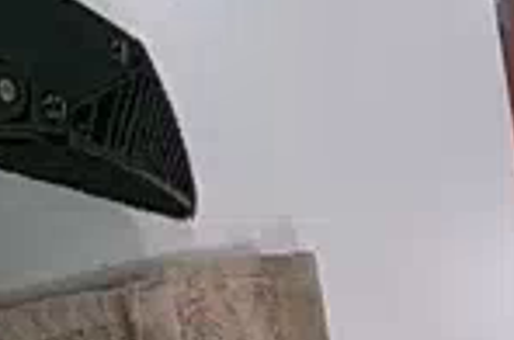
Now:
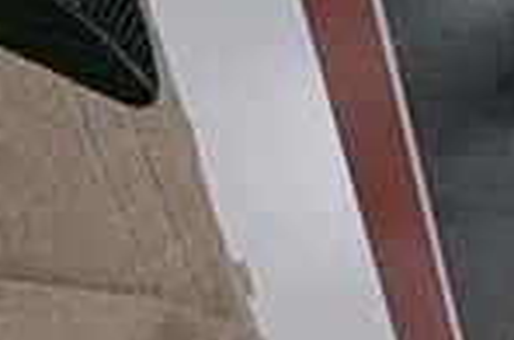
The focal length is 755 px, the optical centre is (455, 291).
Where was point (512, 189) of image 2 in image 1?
out of view
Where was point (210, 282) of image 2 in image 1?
out of view
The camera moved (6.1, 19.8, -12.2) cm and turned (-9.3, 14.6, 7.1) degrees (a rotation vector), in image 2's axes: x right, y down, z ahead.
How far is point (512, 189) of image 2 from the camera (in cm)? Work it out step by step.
Same point in image 1: out of view, so can't triangulate
Estimated depth: about 505.9 cm
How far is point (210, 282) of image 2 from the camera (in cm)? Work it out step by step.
Same point in image 1: out of view, so can't triangulate
Estimated depth: about 40.4 cm
